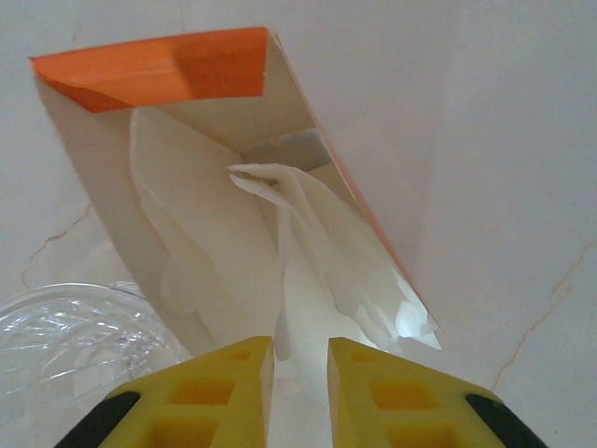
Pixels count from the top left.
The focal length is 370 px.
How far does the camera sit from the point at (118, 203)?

8.8 centimeters

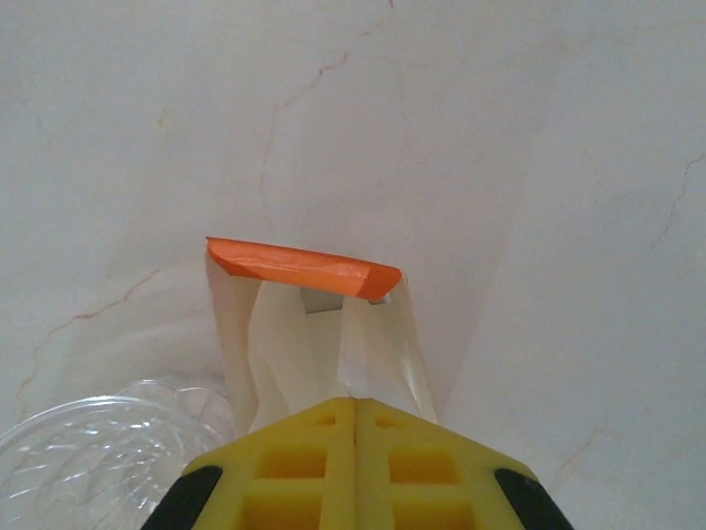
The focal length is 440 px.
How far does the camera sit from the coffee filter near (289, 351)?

22.4 centimeters

